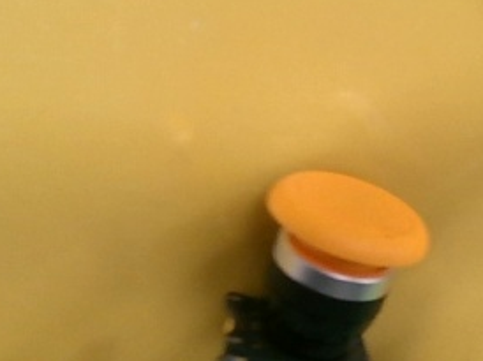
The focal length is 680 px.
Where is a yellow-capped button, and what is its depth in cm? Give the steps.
Location: (348, 222)
Edges: (266, 201), (427, 247)
Span in pixels = sqrt((427 - 266)^2 + (247 - 201)^2) = 167 px
Physical span: about 3.9 cm
Depth = focal length * physical span / span in pixels = 680 * 3.9 / 167 = 15.9 cm
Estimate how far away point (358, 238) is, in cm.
15.2
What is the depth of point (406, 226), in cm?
16.2
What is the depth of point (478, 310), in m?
0.196
